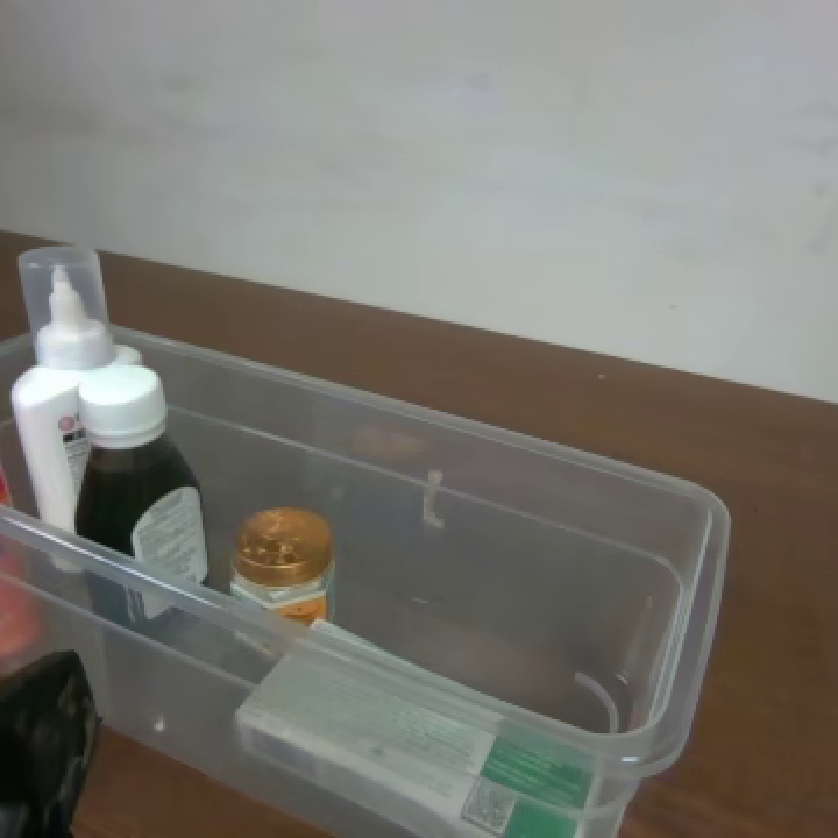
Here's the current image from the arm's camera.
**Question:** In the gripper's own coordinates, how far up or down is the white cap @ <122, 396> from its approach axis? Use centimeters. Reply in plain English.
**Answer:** The gripper's vertical error to the white cap @ <122, 396>, expressed in its own frame, is 3.8 cm down.

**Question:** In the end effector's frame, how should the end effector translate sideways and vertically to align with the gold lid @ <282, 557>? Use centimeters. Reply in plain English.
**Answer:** Aligning the claw with the gold lid @ <282, 557> in the gripper frame takes 7.2 cm left and 10.8 cm down.

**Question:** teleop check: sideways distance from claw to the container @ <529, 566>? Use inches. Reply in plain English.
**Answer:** The lateral move that lines the hand up with the container @ <529, 566> is 1.1 in right.

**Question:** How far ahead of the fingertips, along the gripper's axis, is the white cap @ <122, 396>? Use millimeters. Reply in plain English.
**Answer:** Measured along the approach axis, the fingertips are short of the white cap @ <122, 396> by 185 mm.

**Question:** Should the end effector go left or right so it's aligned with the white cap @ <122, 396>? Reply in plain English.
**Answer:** Measured against the claw, the white cap @ <122, 396> lies left.

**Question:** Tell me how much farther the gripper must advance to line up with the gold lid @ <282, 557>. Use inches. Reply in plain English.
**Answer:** Measured along the approach axis, the fingertips are short of the gold lid @ <282, 557> by 7.2 in.

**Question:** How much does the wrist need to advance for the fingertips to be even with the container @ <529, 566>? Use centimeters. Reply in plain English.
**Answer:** Only counting the approach direction, the container @ <529, 566> is forward of the fingertip plane by 18.4 cm.

